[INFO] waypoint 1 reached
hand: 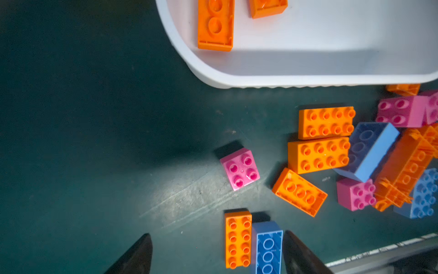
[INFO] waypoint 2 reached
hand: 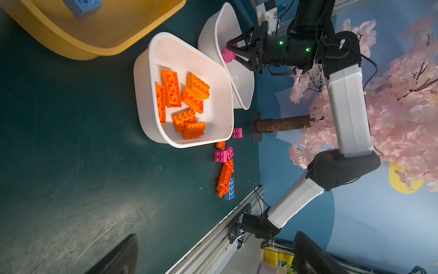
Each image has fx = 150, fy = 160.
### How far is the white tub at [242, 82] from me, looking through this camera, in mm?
~538 mm

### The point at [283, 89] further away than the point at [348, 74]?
yes

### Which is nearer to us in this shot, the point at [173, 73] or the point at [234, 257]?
the point at [173, 73]

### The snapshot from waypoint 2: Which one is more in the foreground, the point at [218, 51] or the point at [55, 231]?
the point at [55, 231]

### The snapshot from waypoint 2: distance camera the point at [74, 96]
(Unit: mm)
~186 mm

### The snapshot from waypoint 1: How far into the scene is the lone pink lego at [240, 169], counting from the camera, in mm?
~158 mm

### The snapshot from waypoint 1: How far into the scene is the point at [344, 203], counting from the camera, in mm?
~201 mm

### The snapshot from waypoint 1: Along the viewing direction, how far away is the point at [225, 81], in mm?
~94 mm

